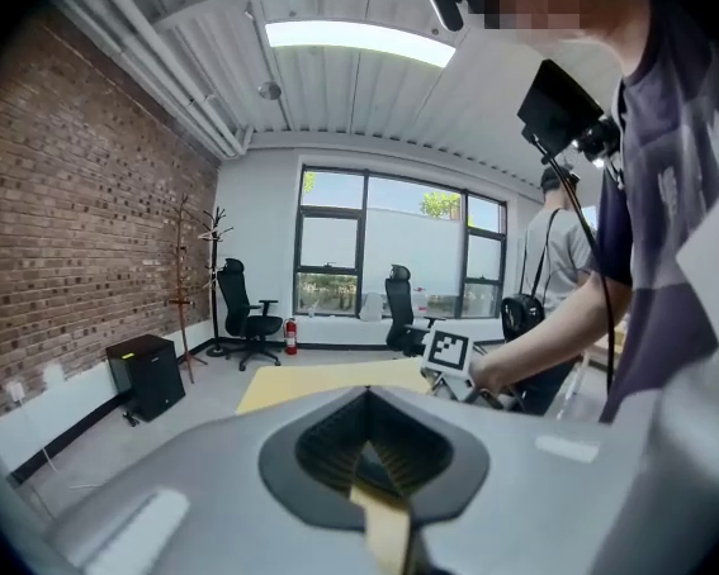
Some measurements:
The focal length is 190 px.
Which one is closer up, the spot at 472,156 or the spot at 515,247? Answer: The spot at 472,156.
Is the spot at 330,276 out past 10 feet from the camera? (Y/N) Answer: N.
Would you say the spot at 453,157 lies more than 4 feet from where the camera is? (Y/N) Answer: Y.
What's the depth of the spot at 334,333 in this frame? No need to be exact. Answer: Around 8 feet.
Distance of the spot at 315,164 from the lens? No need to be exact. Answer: Around 8 feet.
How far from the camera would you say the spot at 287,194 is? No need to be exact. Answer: Around 7 feet.
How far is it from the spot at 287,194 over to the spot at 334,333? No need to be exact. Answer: Around 6 feet.
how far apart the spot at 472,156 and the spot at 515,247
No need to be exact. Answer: Around 5 feet.
